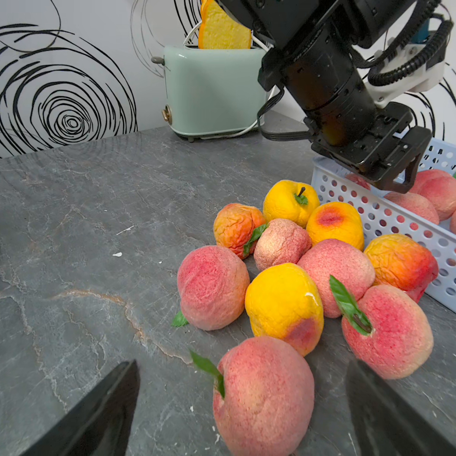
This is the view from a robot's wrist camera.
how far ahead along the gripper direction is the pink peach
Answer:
3.3 cm
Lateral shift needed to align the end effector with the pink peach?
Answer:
1.3 cm to the right
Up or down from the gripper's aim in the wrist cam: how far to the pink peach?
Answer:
6.5 cm down
